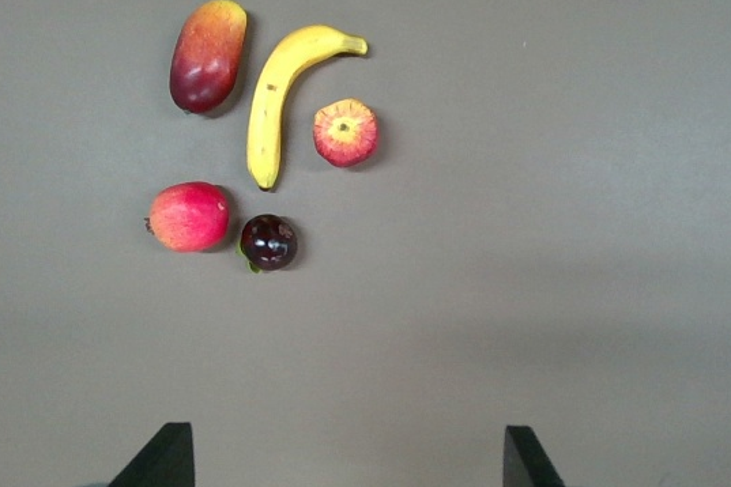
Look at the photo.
To be level with the apple near (347, 133), the gripper must still advance 14.6in.
As shown by the wrist cam, the gripper reaches the apple near (347, 133) in aim by moving up.
With respect to the fingers, the apple near (347, 133) is located on the left.
